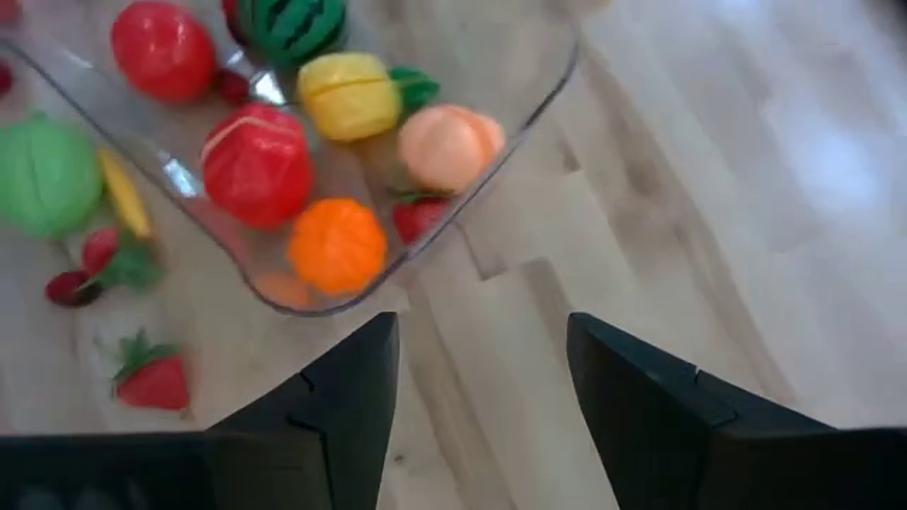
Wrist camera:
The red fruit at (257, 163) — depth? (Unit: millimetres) Roughly 229 millimetres
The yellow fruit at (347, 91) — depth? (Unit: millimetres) Roughly 248 millimetres
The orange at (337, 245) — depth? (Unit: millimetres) Roughly 235 millimetres
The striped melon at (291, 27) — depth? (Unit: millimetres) Roughly 255 millimetres
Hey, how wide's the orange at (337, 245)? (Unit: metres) Roughly 0.051 metres
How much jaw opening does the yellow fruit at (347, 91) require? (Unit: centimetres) Roughly 5.5 centimetres
